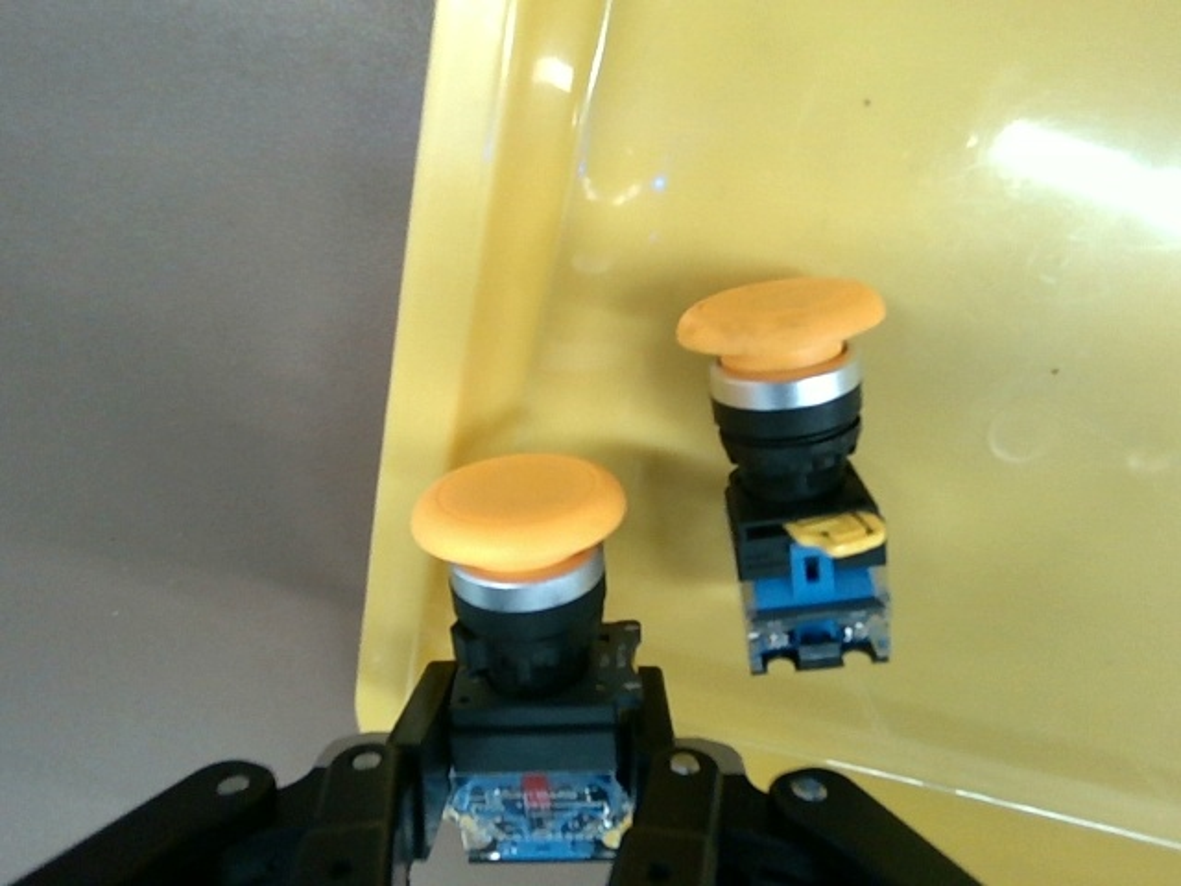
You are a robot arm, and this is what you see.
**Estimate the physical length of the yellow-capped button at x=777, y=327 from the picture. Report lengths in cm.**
3.9 centimetres.

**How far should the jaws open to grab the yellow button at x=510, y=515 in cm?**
3.8 centimetres.

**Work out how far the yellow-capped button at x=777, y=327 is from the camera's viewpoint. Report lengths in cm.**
13.3 centimetres.

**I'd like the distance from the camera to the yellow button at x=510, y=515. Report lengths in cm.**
12.5 centimetres.

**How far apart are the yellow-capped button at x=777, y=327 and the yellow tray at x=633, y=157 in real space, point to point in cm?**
4.8 centimetres.

